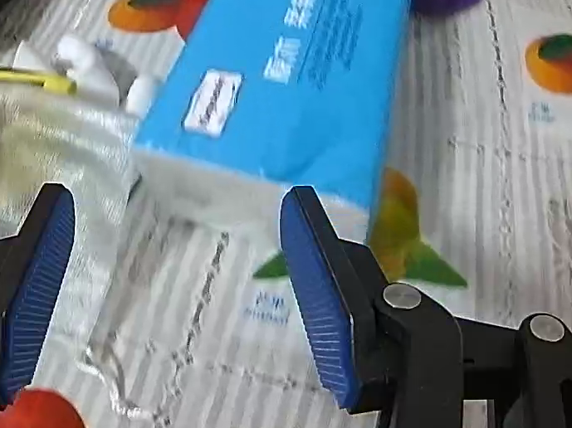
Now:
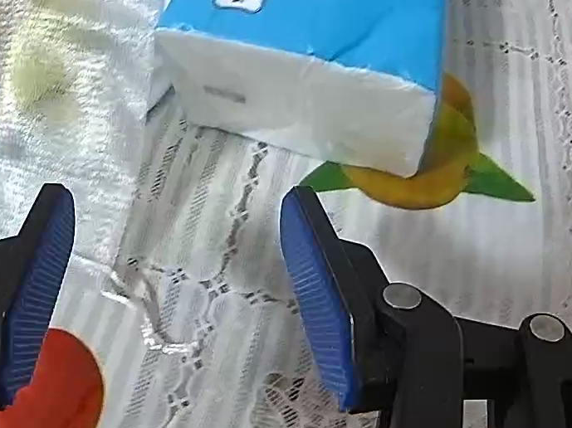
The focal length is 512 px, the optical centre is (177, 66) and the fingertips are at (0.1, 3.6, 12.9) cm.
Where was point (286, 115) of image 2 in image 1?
[244, 216]
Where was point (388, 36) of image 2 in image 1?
[332, 160]
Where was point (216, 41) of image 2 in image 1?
[182, 162]
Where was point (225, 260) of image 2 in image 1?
[190, 336]
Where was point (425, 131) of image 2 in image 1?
[364, 231]
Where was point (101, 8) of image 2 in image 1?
[82, 126]
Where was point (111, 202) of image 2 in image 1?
[88, 292]
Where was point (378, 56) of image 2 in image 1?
[321, 178]
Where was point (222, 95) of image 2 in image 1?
[188, 198]
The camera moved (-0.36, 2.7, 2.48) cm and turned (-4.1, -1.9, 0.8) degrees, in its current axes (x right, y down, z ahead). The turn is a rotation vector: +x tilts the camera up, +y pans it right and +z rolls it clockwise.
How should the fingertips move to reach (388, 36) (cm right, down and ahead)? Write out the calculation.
In image 1: (332, 160)
Lens distortion: too large to triangulate
Depth by eye ~ 13.6 cm
Right of the camera ~ 6.0 cm
Down from the camera ~ -0.9 cm
From the fingertips = (right, down, depth) - fingertips = (6.0, -0.9, 13.6) - (0.1, 3.6, 12.9) = (5.9, -4.5, 0.7) cm
Is that point where the fingertips would close? no
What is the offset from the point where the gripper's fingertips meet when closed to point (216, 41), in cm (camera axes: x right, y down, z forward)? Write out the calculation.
In image 1: (182, 162)
Lens distortion: small
Without the rotation = (182, 162) rotated by (4.1, 1.9, -0.8) degrees = (200, 124)
Parallax in y = 124 - 41 = 83 px
Pixels from centre = 124 - 66 = 58 px
Depth = (focal length * move down - pixels from centre * move ahead) / parallax = (512 * 2.7 - 58 * 2.48) / 83 = (1382.4 - 143.84) / 83 = 1238.56 / 83 = 14.9 cm
Right of the camera = (x - centre x) * depth / focal length = (216 - 177) * 14.9 / 512 = 1.1 cm
Down from the camera = (y - centre y) * depth / focal length = (41 - 66) * 14.9 / 512 = -0.7 cm
From the fingertips = (right, down, depth) - fingertips = (1.1, -0.7, 14.9) - (0.1, 3.6, 12.9) = (1.0, -4.3, 2.0) cm
Is that point where the fingertips would close? no
